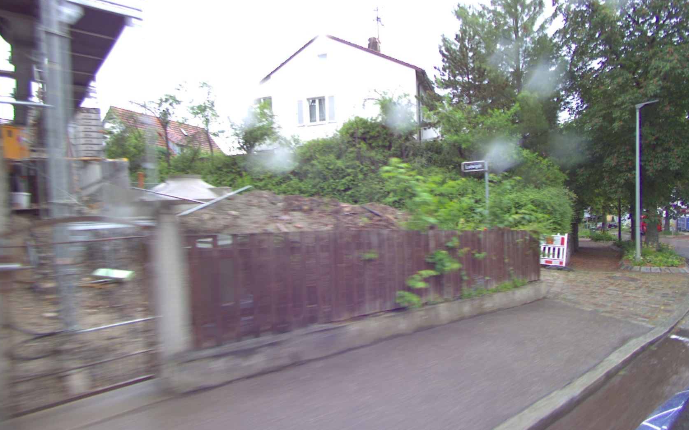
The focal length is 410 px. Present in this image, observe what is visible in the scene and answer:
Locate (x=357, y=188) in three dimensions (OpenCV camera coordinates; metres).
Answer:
(0.49, -0.99, 16.03)

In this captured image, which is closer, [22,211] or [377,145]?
[22,211]

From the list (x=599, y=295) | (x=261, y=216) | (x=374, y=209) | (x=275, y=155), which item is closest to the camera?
(x=261, y=216)

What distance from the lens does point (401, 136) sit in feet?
53.9

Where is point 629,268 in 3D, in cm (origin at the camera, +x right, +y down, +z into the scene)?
(900, 164, 1333)

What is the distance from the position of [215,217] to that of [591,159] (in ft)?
50.2

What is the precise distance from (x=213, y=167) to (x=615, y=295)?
1605 centimetres

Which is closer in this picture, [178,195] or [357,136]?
[178,195]

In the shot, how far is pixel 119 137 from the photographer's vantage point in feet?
71.2

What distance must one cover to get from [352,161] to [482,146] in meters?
4.89

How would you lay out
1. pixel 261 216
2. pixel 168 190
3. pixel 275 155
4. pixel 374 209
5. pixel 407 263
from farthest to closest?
pixel 275 155 > pixel 168 190 > pixel 374 209 > pixel 261 216 > pixel 407 263

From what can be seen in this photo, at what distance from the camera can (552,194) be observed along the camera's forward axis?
44.4 ft

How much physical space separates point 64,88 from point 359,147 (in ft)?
43.2

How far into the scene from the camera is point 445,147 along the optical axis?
49.1 feet

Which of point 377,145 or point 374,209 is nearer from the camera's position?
point 374,209

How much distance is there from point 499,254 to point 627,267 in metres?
9.71

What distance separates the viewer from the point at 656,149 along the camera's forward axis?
1627 cm

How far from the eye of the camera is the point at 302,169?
56.3 feet

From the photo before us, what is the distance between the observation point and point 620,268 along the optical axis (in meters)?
13.3

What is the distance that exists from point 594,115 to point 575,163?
199 cm

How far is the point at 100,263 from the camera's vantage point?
9.49ft

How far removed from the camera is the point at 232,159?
740 inches

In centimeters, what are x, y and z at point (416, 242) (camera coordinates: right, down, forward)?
(90, 33, 513)
